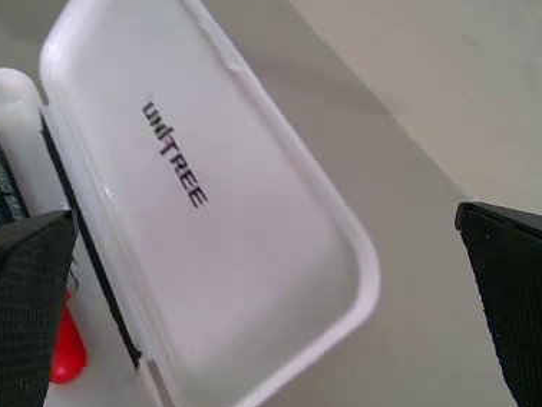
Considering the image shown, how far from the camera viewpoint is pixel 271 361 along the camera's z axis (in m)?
0.172

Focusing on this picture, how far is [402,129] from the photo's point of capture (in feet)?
1.185

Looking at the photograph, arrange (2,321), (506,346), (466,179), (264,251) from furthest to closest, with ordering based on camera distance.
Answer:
(466,179) → (264,251) → (506,346) → (2,321)

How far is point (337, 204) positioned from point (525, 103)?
0.302 meters

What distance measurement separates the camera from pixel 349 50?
1.333 ft

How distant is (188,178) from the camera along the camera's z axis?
8.48 inches

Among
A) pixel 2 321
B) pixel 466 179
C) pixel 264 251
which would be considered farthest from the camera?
pixel 466 179

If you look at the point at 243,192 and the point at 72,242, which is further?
the point at 243,192

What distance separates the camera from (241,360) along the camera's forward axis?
182mm

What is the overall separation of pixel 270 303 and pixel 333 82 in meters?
0.229

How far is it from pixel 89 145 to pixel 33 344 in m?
0.195

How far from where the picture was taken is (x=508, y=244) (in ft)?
0.291

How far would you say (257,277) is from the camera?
0.187 meters

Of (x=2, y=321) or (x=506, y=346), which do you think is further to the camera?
(x=506, y=346)

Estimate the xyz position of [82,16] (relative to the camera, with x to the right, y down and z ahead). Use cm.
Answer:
(-9.3, -9.2, 26.9)

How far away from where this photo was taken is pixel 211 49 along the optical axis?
214 millimetres

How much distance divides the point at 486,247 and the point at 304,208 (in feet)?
0.280

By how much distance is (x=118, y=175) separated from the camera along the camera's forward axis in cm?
24.6

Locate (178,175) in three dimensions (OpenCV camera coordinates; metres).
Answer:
(-0.036, -0.011, 0.220)

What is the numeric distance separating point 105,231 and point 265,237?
87 millimetres

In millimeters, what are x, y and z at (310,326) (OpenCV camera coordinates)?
(11, 35, 167)

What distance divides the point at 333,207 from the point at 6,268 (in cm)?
11.1

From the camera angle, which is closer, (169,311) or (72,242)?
(72,242)
